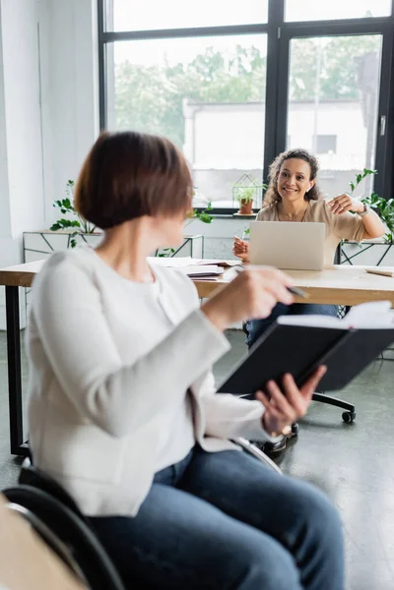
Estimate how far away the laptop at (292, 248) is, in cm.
222.9
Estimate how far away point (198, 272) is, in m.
2.215
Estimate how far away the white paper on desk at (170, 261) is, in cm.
257.8
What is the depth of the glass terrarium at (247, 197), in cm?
454.3
